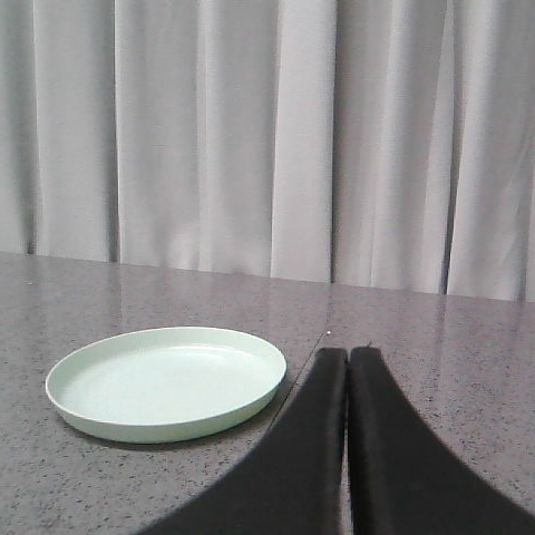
In gripper-forward terms, how far away is the plate at (167, 382) from the tips (cm)? Format: JSON

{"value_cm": 29.6}

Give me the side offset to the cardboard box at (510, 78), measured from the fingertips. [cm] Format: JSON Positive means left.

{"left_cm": null}

